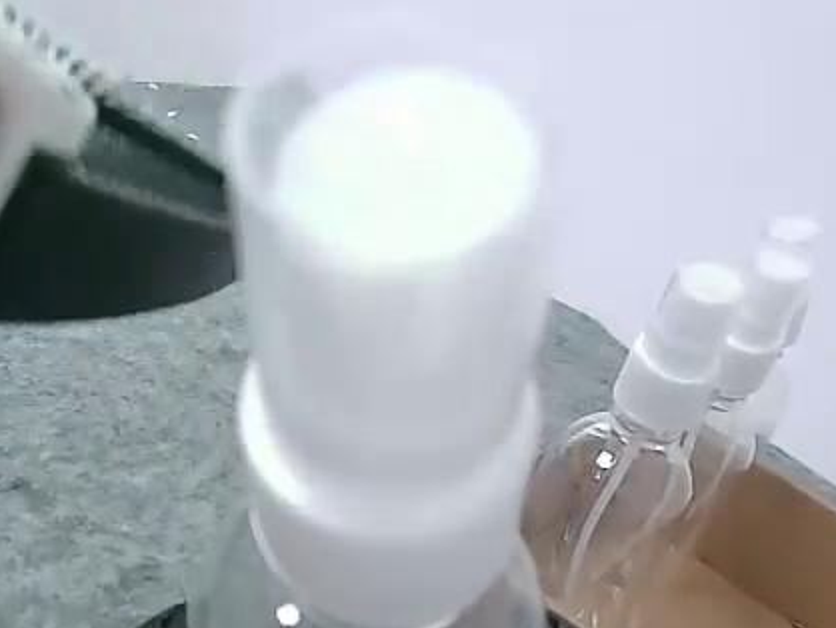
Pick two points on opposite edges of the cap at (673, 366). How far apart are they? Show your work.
True span ≈ 5.1 cm
Endpoints: (647, 426), (719, 265)
Apparent span = √((719 - 647)² + (426 - 265)²) = 176 px
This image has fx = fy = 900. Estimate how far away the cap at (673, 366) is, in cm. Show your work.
Distance = focal length × true span / apparent span = 900 × 5.1 / 176 = 26.1 cm
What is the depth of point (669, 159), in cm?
54.0
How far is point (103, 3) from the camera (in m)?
0.88
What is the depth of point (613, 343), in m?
0.57
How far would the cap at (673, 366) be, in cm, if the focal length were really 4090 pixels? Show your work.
Distance = focal length × true span / apparent span = 4090 × 5.1 / 176 = 118.5 cm
